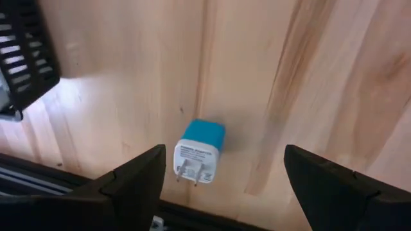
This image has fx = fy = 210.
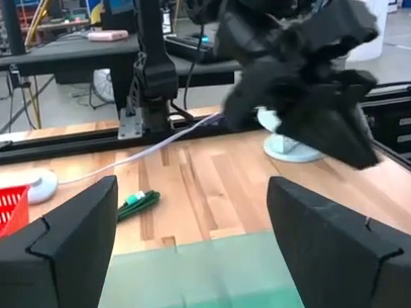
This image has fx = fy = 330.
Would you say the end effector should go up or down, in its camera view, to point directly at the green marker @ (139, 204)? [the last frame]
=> down
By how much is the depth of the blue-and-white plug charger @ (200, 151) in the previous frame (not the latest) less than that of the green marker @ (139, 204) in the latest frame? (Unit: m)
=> 0.316 meters
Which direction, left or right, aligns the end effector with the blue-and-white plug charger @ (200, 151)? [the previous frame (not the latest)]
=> left
